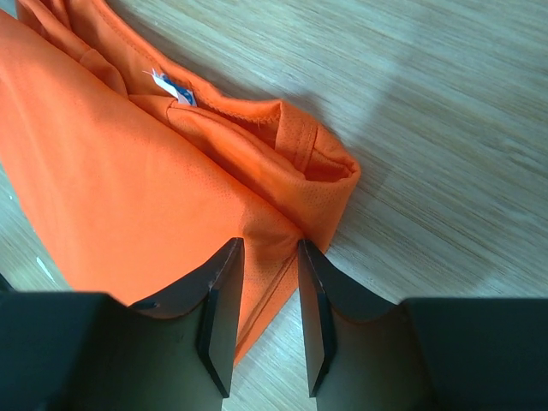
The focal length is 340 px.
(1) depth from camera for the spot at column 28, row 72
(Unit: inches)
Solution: About 7.1in
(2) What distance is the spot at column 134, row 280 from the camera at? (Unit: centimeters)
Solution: About 20.9cm
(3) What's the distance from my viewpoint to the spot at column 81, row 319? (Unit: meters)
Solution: About 0.033m
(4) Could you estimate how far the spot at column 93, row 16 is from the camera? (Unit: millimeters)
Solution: About 169mm
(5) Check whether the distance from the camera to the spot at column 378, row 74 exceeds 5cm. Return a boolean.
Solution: True
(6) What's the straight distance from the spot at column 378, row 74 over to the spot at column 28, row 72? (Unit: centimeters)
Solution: About 18.5cm
